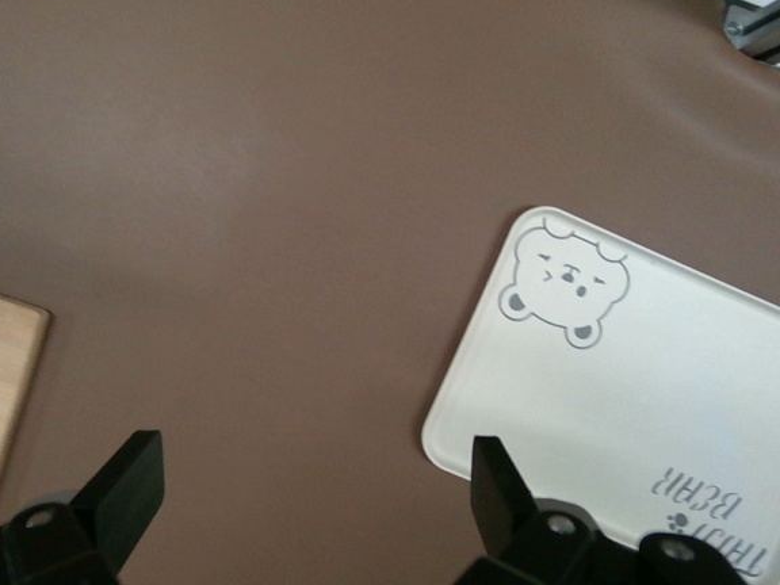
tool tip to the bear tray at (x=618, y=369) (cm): 43.1
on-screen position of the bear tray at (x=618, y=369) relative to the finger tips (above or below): above
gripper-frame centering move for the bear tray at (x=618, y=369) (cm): right by 26.6 and down by 6.6
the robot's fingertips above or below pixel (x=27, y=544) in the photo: above
